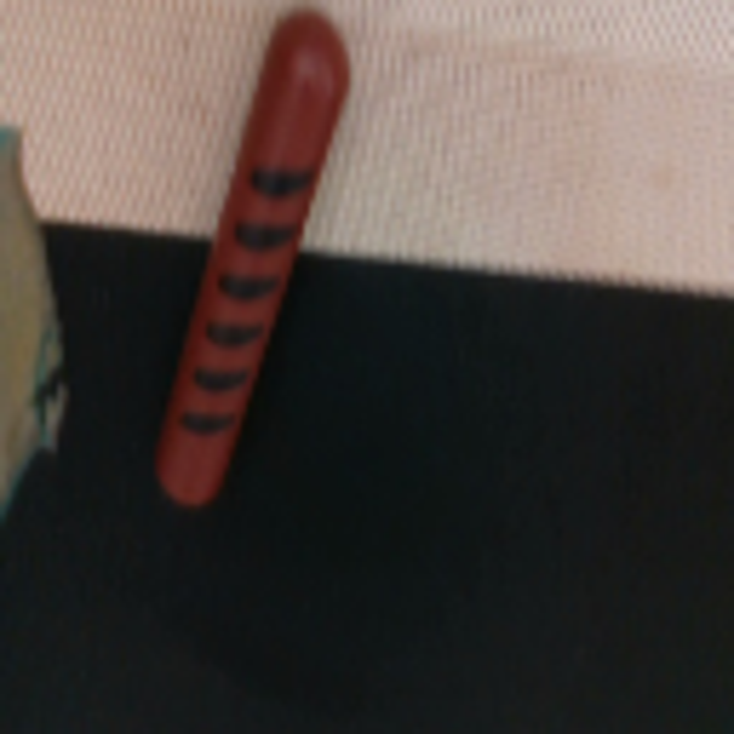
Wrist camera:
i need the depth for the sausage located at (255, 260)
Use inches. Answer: approximately 6.8 inches
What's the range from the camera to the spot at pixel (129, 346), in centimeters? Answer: approximately 20.3 centimeters
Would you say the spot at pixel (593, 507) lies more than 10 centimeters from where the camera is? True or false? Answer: true
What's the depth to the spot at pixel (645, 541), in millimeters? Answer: approximately 229 millimeters
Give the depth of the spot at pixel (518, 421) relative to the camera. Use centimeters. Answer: approximately 21.1 centimeters
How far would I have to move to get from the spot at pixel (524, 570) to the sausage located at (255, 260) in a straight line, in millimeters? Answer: approximately 122 millimeters
